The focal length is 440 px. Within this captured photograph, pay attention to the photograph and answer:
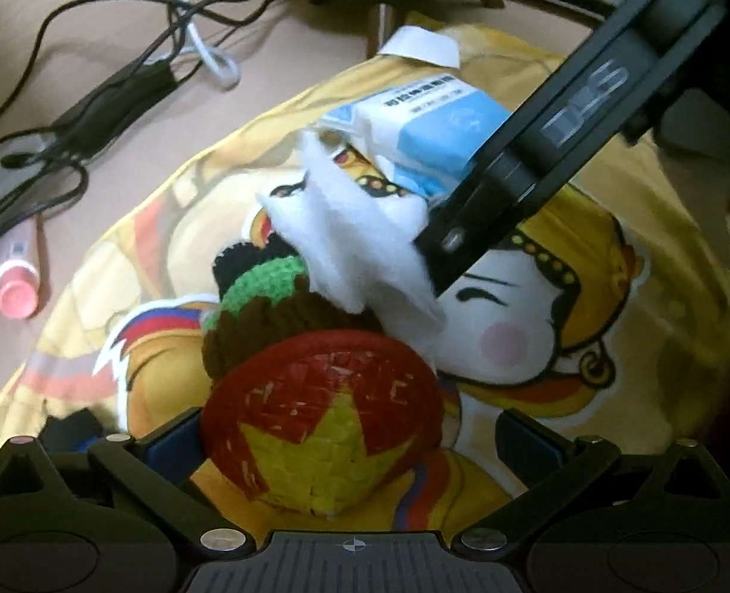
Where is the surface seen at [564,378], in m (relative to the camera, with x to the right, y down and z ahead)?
(0.088, 0.036, 0.179)

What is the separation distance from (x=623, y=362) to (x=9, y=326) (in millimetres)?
355

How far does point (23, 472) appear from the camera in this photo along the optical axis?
67 mm

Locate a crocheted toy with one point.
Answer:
(263,304)

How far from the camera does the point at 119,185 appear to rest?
28.1cm

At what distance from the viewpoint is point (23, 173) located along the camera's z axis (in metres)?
0.269

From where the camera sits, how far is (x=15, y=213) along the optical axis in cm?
27.0

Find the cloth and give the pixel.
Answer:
[358, 233]

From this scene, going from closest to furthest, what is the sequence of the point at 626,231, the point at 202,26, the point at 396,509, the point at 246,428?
the point at 246,428
the point at 396,509
the point at 626,231
the point at 202,26

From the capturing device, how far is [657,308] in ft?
0.630

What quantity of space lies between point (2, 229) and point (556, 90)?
1.141 feet

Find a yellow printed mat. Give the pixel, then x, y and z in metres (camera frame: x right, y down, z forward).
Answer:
[649, 328], at (0.140, 0.015, 0.187)

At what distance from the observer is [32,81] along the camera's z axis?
0.943 ft

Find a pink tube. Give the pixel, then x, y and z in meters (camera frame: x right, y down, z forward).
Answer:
[18,281], at (-0.204, -0.010, 0.204)

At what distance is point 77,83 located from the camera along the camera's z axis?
32.7 centimetres

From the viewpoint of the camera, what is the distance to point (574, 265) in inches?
8.26

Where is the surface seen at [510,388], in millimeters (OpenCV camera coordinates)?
(62, 39, 179)

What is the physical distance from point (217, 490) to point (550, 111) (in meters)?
0.174

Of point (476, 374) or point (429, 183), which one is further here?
point (429, 183)

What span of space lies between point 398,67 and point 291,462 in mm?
304

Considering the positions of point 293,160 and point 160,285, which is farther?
point 293,160
